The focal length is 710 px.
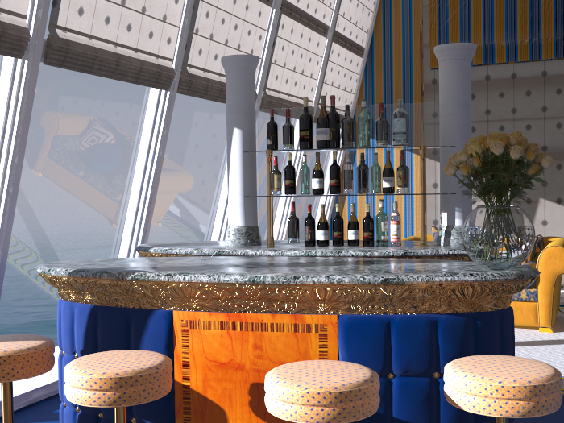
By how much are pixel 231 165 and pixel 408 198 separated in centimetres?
106

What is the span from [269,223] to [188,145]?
81.6 ft

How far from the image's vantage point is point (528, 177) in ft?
9.51

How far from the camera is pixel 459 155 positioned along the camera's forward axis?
2875 mm

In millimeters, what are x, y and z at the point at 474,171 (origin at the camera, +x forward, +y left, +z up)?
(3023, -812, 170)

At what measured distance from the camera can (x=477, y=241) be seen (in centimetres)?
284

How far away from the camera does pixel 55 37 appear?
13.7 feet

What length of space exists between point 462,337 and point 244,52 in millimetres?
4152

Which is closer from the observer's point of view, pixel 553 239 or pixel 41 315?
pixel 553 239

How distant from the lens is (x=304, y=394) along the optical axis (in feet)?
7.40

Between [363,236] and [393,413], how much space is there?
137 cm

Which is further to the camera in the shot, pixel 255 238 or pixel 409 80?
pixel 409 80

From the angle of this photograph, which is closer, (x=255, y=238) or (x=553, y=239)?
(x=255, y=238)

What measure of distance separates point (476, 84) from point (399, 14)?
136 cm

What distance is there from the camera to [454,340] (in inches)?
112

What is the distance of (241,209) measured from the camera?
13.9 feet

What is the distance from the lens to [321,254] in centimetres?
388

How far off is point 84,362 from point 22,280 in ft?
78.3

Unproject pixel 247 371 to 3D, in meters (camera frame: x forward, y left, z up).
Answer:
(2.93, 0.14, -0.66)

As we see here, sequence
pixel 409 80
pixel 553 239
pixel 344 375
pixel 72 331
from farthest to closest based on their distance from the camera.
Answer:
pixel 409 80
pixel 553 239
pixel 72 331
pixel 344 375

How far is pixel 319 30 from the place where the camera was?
781cm

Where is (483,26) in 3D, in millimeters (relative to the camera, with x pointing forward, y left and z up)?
(8740, -2464, 2264)

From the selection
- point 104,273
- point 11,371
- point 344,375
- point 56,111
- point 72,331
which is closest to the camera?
point 344,375
